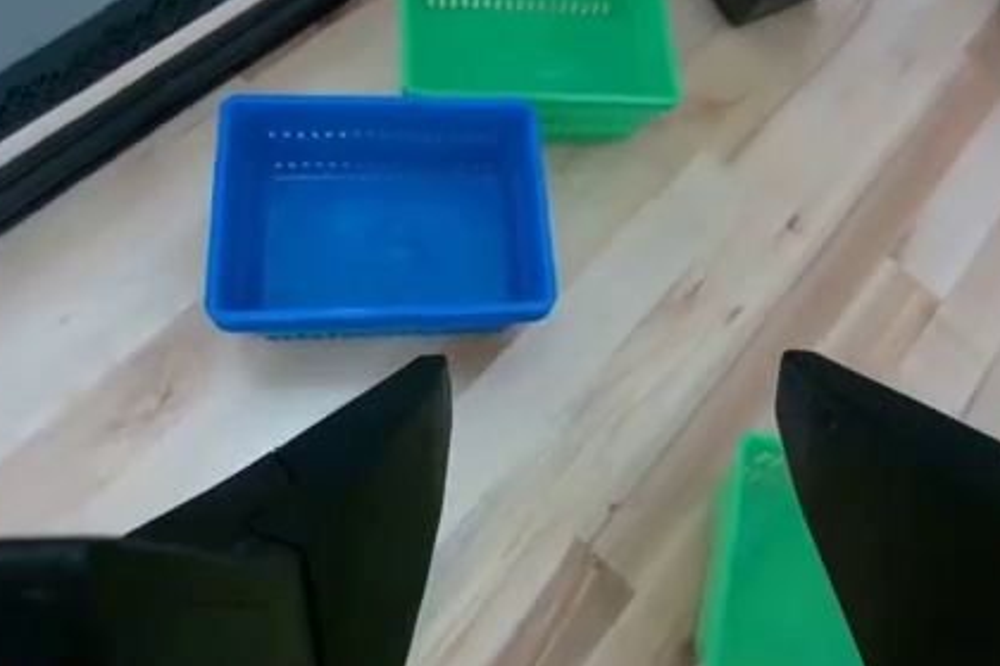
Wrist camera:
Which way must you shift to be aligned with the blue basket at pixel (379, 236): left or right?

Left

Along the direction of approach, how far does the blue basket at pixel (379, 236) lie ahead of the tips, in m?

Around 0.301 meters

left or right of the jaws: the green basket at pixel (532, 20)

Left

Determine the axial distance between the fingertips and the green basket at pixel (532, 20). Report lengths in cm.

Around 42.5 centimeters

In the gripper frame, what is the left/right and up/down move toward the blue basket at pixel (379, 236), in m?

Left 0.100 meters and down 0.078 meters

